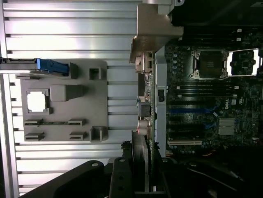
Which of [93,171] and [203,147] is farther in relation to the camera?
[203,147]

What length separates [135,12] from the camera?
1.301 feet

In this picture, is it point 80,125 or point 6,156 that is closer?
point 80,125

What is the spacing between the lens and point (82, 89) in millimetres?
411

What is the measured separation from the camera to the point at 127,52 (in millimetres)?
408

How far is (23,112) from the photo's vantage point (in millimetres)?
411

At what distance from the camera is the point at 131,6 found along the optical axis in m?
0.40

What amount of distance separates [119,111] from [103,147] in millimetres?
107

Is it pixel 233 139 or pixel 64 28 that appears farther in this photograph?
pixel 233 139

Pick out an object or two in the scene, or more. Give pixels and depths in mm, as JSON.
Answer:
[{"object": "gpu", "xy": [142, 152], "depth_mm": 125}]

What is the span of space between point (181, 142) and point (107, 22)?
0.35 metres

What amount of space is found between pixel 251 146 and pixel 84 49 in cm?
50.8

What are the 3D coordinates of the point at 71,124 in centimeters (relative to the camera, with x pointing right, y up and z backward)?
(-14.6, -5.7, -39.5)

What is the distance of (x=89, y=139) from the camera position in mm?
421

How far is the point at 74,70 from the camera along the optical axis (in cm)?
38.8

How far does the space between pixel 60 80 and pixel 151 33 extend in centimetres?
37.7

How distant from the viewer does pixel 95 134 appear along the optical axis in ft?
1.33

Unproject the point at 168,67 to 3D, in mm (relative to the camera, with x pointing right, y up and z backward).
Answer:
(92, 83, -399)
